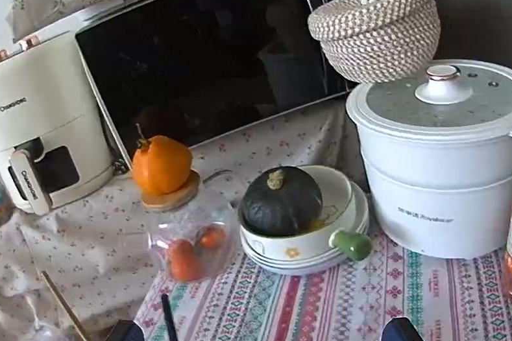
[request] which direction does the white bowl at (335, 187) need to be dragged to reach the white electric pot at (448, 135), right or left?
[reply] Right.
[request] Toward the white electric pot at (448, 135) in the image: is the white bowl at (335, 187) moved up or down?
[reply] Up.
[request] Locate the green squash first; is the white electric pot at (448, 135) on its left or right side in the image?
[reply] Right.
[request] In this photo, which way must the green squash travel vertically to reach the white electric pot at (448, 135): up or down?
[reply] Up.
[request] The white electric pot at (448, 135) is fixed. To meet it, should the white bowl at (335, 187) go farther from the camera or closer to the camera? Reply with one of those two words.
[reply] Closer.
